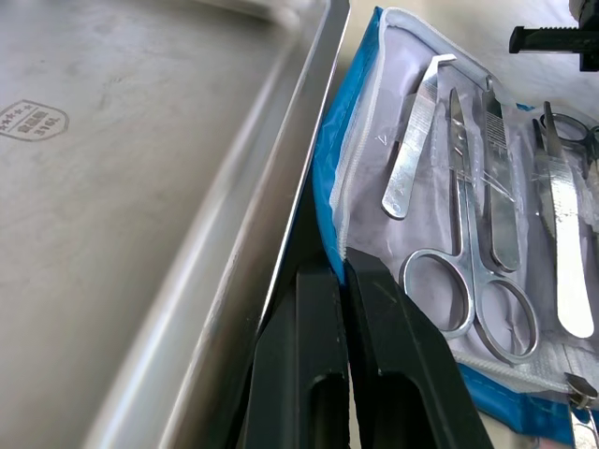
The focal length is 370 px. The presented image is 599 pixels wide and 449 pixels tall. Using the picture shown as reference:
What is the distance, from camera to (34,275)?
0.10 meters

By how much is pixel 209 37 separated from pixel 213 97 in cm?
5.3

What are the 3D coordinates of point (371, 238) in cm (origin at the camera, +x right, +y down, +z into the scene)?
(2.0, 0.4, 10.6)

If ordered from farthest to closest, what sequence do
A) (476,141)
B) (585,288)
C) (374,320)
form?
(476,141) > (585,288) > (374,320)

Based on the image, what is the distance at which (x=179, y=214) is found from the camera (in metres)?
0.12

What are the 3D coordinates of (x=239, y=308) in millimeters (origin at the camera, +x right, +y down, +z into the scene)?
(-15, 20, 90)

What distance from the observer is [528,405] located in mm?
97

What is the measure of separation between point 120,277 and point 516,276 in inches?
4.66

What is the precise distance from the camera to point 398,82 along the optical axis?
0.15m

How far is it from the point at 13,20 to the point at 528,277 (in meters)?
0.24

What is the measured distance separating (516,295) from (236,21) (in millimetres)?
191

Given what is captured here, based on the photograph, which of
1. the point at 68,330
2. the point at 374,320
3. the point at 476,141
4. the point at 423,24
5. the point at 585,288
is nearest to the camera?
the point at 374,320

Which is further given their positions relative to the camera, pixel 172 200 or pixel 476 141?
pixel 476 141

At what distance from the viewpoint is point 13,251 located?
10.0cm

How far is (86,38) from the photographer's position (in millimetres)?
172

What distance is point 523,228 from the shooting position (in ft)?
0.41

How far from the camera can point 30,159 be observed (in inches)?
4.75

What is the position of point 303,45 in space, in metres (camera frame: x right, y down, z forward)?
(0.002, -0.093, 0.188)

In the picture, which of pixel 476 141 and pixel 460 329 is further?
pixel 476 141

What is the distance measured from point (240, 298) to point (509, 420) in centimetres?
7.7

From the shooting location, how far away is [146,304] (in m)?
0.10

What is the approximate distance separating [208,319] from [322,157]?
0.05 meters
